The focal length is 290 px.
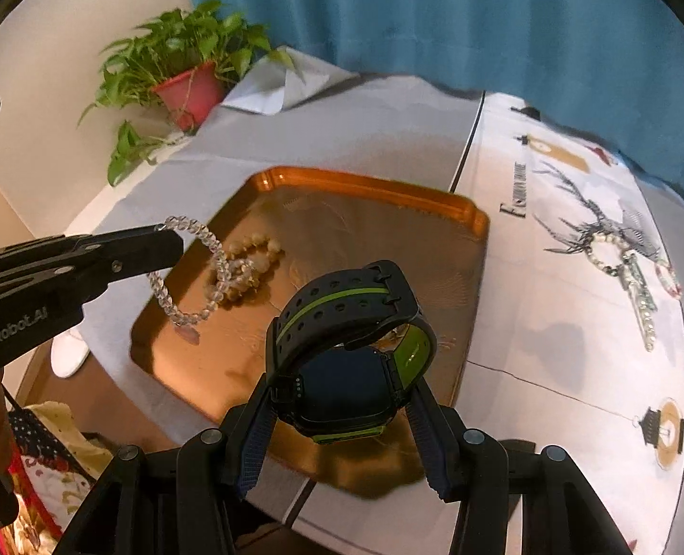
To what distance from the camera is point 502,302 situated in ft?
0.635

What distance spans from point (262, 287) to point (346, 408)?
0.146 meters

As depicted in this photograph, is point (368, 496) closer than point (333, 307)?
No

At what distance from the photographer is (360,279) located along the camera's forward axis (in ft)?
0.288

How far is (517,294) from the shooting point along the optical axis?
0.642 ft

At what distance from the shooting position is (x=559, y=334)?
170 mm

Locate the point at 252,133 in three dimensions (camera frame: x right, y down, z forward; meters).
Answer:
(-0.147, -0.242, 0.434)

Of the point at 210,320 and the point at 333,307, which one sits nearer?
the point at 333,307

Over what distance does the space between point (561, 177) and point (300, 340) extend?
392mm

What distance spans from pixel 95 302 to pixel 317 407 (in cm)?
31.5

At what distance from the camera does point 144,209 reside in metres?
0.351

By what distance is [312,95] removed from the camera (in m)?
0.485

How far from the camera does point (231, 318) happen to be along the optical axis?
21.3 centimetres

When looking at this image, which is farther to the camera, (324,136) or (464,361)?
(324,136)

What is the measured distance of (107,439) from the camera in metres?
0.606

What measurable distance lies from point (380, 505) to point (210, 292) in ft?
0.664

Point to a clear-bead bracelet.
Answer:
[188,275]

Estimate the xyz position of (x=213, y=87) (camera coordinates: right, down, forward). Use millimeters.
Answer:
(-249, -381, 448)
